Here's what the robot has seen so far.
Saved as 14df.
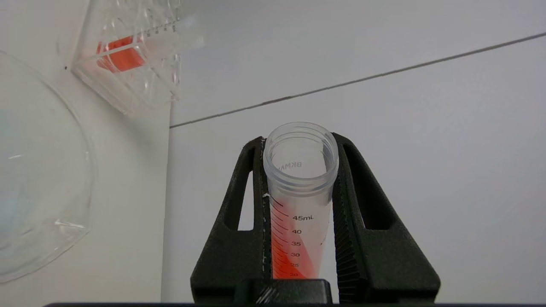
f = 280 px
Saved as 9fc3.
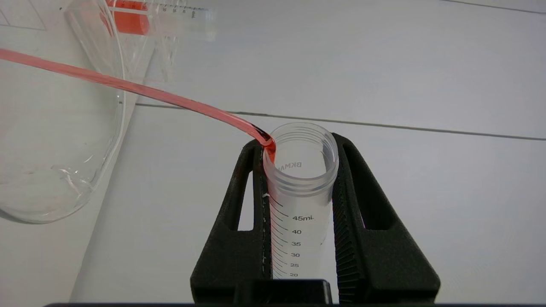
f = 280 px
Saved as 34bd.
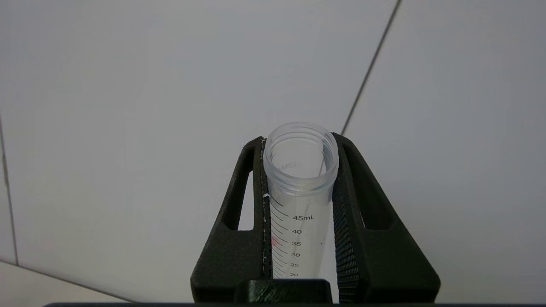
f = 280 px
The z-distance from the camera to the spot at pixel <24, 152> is 35.3cm.
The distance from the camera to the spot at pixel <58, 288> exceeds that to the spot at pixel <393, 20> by 17.1cm.
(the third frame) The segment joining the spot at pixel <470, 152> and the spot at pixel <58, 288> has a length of 59.7cm.
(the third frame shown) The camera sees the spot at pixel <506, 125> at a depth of 28.6cm.
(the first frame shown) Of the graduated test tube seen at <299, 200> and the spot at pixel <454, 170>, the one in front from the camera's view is the graduated test tube seen at <299, 200>.
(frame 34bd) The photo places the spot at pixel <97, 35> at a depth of 27.8cm.
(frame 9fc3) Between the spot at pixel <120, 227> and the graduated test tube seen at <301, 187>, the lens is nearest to the graduated test tube seen at <301, 187>.
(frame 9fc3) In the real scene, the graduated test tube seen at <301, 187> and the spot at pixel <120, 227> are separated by 27.7cm, point to point.
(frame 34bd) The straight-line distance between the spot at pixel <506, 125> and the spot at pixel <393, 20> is 16.4cm.
